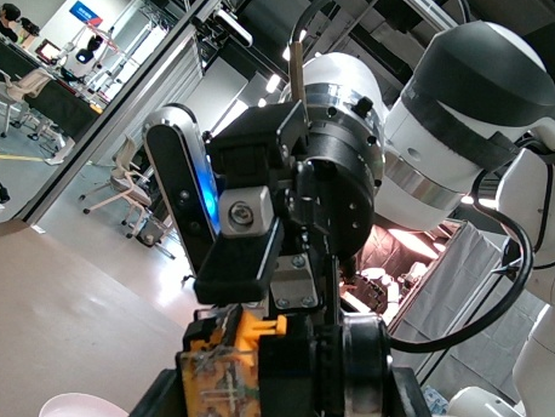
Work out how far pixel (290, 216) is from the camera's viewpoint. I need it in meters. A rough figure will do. roughly 0.15 meters
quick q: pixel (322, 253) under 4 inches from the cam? no
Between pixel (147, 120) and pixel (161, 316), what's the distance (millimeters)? roughly 1277 millimeters
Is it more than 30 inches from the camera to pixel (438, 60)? no
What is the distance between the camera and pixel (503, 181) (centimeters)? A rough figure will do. roughly 52 centimeters
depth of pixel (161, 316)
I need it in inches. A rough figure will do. roughly 53 inches
